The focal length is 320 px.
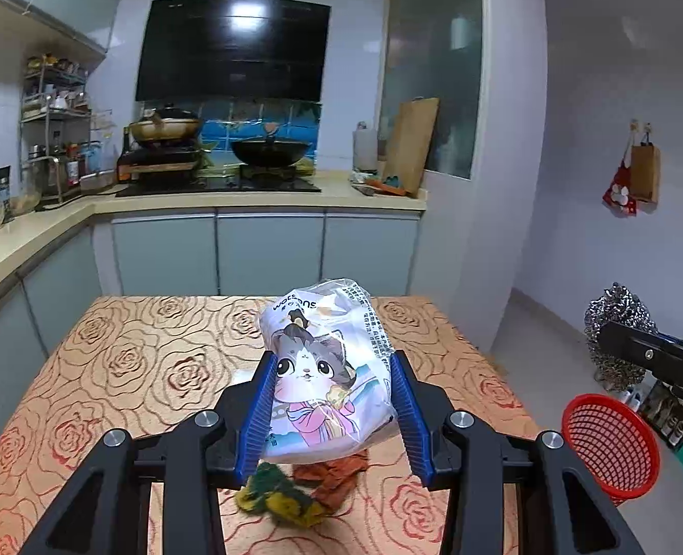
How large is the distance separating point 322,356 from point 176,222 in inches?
37.47

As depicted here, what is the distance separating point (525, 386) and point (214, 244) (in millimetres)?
1550

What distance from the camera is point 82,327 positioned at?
1.246 ft

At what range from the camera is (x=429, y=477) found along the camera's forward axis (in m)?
0.063

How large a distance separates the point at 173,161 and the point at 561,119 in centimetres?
242.6

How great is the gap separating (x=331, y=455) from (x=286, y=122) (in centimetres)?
153.5

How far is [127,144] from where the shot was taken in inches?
43.43

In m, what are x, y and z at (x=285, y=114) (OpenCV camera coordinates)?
(-0.261, -0.783, 1.360)

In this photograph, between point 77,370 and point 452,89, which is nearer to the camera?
point 77,370

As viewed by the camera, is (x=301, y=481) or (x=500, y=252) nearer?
(x=301, y=481)

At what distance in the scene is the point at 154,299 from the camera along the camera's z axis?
0.493 metres

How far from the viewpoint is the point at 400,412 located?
0.317 ft

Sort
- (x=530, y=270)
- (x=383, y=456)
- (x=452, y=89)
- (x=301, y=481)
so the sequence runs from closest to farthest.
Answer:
(x=301, y=481)
(x=383, y=456)
(x=452, y=89)
(x=530, y=270)

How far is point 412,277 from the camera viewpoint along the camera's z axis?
49.66 inches

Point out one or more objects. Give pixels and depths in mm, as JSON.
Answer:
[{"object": "rust-brown scrap", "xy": [331, 479], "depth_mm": 216}, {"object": "worktop", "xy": [136, 362], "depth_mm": 345}, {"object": "crumpled yellow-green scrap", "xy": [279, 500], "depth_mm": 193}]

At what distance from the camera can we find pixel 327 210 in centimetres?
104.8

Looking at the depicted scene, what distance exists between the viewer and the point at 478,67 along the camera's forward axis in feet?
2.544

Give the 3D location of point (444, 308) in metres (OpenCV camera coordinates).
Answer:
(0.367, 0.111, 1.085)
